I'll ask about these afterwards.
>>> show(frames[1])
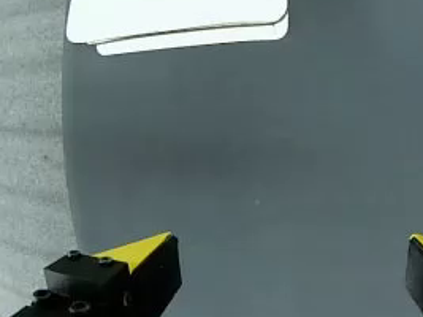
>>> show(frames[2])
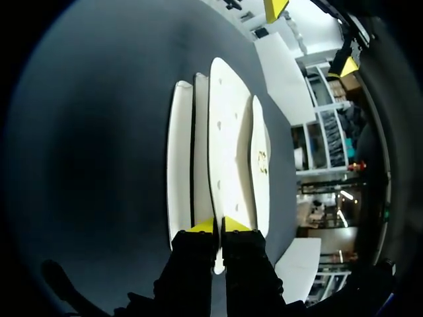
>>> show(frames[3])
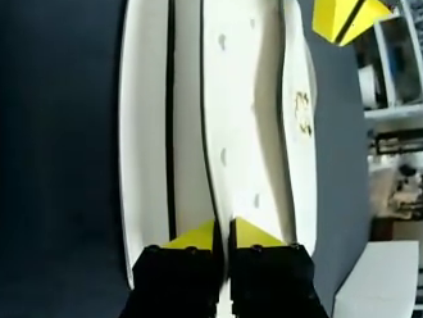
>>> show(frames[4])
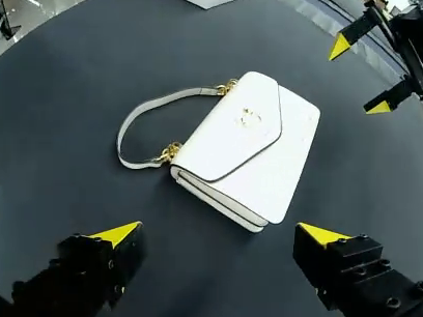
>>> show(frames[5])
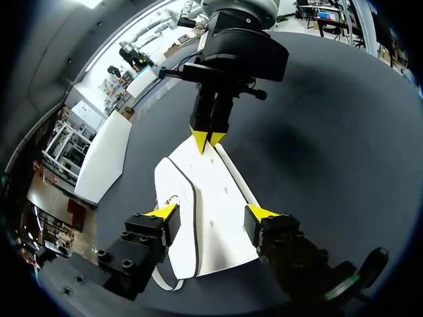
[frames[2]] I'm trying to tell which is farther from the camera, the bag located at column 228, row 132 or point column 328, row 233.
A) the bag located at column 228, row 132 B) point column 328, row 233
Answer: B
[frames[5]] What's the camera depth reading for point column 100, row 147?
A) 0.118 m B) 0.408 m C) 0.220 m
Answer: B
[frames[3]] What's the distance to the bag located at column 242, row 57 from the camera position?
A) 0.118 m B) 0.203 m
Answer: A
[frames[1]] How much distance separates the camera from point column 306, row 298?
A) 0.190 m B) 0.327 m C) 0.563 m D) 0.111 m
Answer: B
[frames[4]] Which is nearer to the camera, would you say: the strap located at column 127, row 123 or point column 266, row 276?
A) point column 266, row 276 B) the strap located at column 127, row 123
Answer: A
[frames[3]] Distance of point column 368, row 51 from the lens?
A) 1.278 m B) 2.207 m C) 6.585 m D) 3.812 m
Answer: B
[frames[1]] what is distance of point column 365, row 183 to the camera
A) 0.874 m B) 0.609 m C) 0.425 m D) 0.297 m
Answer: D
